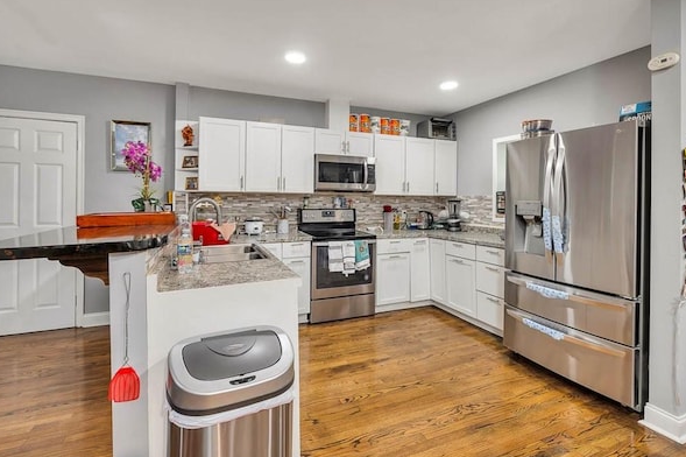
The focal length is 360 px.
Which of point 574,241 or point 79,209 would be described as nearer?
point 574,241

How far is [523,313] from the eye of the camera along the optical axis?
9.17 ft

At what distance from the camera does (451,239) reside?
3.87 m

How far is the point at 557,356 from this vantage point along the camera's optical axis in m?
2.51

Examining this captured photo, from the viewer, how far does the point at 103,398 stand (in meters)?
2.27

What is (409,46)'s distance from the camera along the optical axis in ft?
9.20

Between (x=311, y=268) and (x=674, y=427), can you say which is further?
(x=311, y=268)

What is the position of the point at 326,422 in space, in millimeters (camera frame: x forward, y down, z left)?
(2029, 1106, 94)

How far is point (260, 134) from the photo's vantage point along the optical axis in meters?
3.78

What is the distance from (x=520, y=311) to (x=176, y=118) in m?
3.70

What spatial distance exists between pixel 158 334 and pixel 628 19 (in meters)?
3.29

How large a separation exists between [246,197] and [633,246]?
3417 millimetres

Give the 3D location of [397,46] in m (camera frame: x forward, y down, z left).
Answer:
(2.80, -1.42, -0.43)

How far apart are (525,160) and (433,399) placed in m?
1.85

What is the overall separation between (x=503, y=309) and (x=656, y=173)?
1.54m

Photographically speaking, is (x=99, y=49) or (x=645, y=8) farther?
(x=99, y=49)

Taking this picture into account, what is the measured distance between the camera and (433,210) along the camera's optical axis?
16.5 feet

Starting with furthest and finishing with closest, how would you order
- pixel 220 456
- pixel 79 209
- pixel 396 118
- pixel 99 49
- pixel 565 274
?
1. pixel 396 118
2. pixel 79 209
3. pixel 99 49
4. pixel 565 274
5. pixel 220 456

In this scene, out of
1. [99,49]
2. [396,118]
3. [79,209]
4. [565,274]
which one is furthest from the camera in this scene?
[396,118]

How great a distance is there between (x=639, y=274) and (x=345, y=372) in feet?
6.44

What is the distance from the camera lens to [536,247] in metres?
2.78

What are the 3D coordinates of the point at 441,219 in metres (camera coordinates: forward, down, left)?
(4.80, -0.12, -1.32)

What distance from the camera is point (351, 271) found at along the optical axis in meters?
3.81
